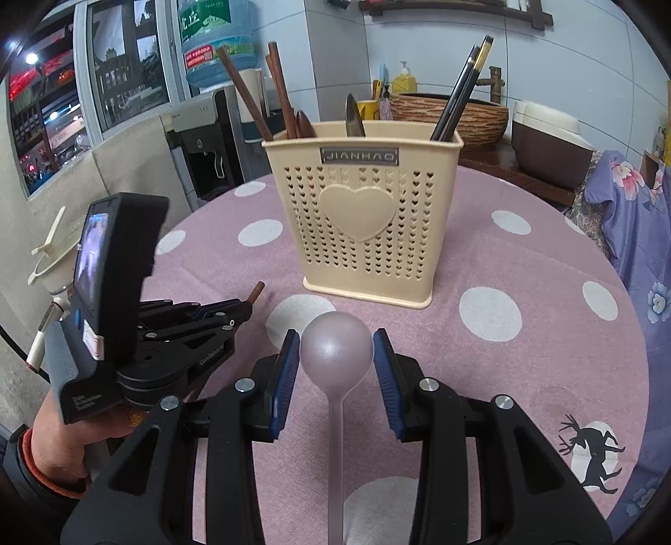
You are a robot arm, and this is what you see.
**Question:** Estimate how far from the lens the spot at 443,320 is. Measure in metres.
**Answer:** 0.223 metres

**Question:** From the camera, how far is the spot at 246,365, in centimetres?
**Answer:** 20.9 centimetres

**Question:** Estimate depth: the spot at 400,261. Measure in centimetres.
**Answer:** 21.4 centimetres

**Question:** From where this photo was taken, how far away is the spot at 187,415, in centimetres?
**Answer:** 6.5 centimetres

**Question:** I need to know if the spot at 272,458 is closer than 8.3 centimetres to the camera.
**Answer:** no

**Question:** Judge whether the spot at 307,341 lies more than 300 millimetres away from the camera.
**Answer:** no

